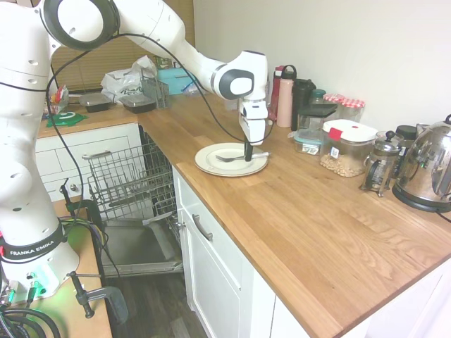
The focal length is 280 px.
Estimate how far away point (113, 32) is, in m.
0.534
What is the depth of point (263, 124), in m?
0.818
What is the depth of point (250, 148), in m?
0.938
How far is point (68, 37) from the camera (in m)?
0.486
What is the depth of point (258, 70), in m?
0.788
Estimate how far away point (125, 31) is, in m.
0.592
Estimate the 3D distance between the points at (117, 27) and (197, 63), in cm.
29.6
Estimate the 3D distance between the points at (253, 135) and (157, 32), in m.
0.376
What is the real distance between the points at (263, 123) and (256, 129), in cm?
2.8
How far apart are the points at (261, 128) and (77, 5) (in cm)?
52.4
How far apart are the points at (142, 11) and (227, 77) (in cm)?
26.0
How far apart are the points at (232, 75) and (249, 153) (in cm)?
29.2
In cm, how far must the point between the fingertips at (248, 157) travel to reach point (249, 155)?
1.6
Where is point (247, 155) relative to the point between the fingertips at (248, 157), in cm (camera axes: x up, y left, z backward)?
0.7, 0.4, 1.8
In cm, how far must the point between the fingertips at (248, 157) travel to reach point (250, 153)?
2.4
